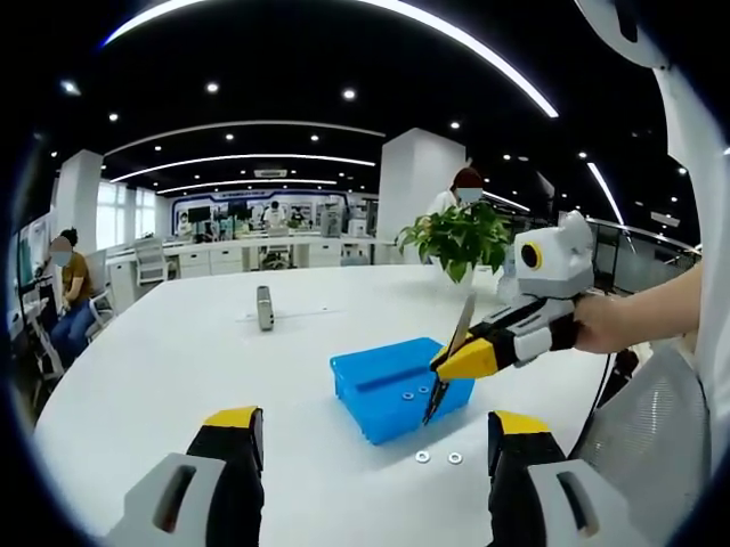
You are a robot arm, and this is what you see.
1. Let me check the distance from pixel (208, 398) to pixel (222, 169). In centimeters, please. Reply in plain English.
The segment joining pixel (208, 398) and pixel (222, 169) has a length of 600.9 cm.
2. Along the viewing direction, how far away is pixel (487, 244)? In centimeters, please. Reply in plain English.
The camera sees pixel (487, 244) at a depth of 68.5 cm.
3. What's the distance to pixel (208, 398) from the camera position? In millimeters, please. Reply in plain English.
In camera coordinates, pixel (208, 398) has a depth of 247 mm.
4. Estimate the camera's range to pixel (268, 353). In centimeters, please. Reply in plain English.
The camera sees pixel (268, 353) at a depth of 38.4 cm.
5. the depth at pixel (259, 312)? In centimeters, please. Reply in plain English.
Seen from the camera, pixel (259, 312) lies at a depth of 44.7 cm.
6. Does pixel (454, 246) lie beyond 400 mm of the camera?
yes
